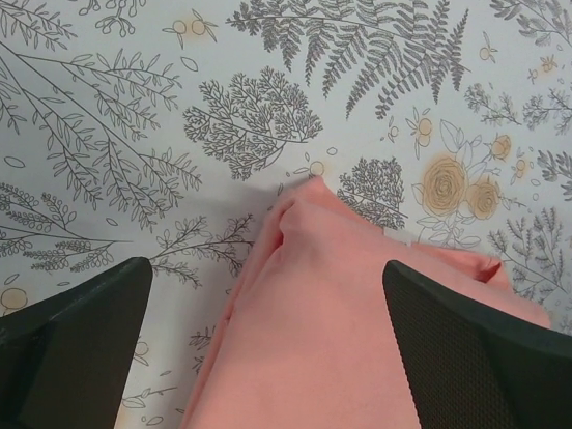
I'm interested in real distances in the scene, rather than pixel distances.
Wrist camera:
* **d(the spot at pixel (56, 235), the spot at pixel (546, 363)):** 186 millimeters
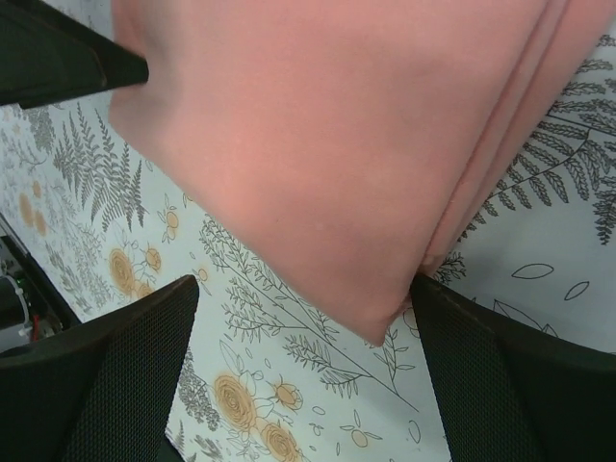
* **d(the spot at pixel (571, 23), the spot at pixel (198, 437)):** 326 millimeters
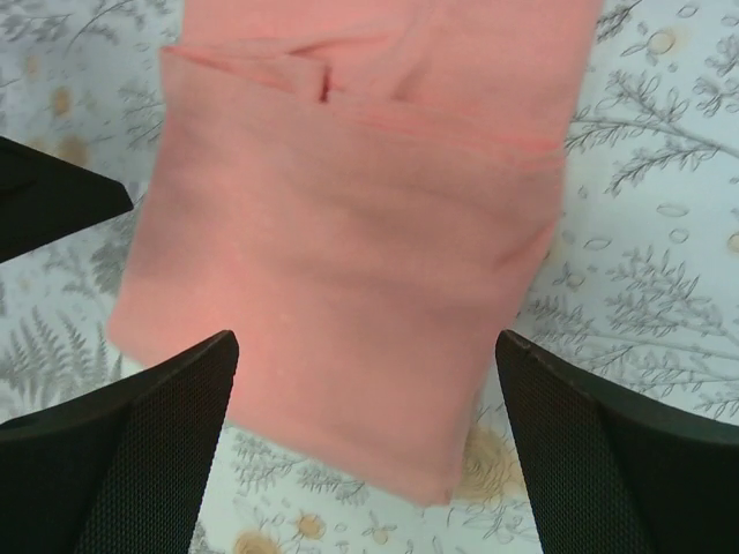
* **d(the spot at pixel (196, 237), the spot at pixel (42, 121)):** 176 millimeters
